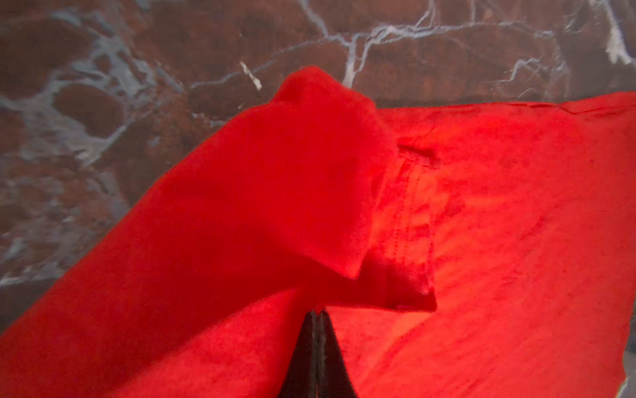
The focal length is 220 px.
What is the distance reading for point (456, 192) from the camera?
14.0 centimetres

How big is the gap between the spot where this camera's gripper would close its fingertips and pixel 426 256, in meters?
0.075

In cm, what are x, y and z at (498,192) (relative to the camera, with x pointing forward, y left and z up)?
(15.2, -12.3, 0.3)

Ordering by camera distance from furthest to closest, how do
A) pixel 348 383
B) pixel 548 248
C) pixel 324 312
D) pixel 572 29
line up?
pixel 548 248 → pixel 572 29 → pixel 324 312 → pixel 348 383

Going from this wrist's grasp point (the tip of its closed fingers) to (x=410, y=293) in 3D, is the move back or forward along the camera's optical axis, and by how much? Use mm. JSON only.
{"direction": "forward", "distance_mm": 28}

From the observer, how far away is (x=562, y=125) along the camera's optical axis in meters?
0.157

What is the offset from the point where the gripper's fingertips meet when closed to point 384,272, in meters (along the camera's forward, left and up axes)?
(0.025, -0.037, 0.014)

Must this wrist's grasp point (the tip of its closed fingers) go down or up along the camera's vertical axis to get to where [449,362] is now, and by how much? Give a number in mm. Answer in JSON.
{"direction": "down", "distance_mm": 59}

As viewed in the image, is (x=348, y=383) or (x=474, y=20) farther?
(x=474, y=20)

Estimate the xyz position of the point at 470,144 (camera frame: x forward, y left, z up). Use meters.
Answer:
(0.136, -0.094, 0.031)

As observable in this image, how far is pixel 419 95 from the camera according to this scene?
12.4 cm

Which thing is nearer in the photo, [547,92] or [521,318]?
[547,92]

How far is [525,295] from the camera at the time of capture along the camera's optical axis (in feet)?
0.586

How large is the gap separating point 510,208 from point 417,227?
8.9cm

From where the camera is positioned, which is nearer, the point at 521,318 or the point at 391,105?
the point at 391,105

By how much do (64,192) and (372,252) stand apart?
129 mm

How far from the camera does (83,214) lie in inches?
3.31

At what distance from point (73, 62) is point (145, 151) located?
1.33 inches

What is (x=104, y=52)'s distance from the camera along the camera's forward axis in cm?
8.0

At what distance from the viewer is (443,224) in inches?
5.49

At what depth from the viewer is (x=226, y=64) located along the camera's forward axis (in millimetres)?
92

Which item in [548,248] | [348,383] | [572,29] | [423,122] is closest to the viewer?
[348,383]

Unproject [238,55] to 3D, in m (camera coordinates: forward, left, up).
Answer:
(0.093, 0.033, 0.055)

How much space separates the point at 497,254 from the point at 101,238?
22.8 cm

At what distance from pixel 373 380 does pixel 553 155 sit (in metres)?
0.197

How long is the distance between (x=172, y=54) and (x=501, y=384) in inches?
11.94

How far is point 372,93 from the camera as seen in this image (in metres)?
0.115
